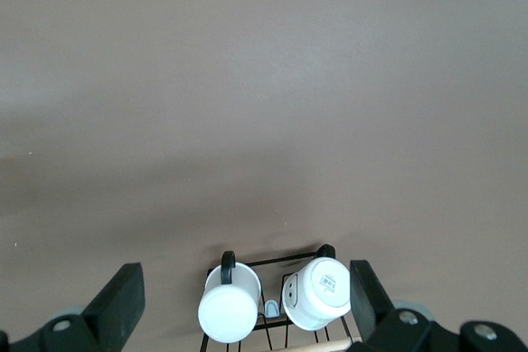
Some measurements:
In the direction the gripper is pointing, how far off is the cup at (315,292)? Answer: 13 in
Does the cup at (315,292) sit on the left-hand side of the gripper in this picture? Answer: No
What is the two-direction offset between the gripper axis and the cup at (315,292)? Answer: 3 in right, 8 in down
